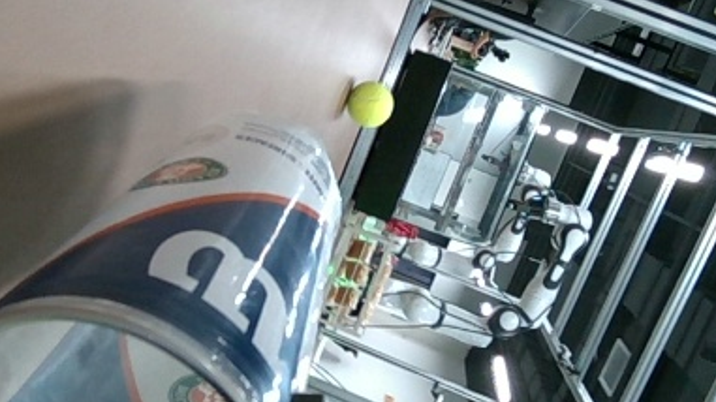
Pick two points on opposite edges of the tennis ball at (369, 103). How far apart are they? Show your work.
Physical span ≈ 6.9 cm
Opposite edges: (359, 124), (380, 82)
Span in pixels = √((380 - 359)² + (124 - 82)²) = 47 px
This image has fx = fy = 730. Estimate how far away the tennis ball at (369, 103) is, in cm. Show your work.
Distance = focal length × physical span / span in pixels = 730 × 6.9 / 47 = 107.2 cm
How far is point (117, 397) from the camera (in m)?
0.189
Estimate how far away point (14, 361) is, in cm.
16.7
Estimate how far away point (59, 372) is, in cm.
18.0
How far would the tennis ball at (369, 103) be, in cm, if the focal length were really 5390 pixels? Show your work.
Distance = focal length × physical span / span in pixels = 5390 × 6.9 / 47 = 791.3 cm
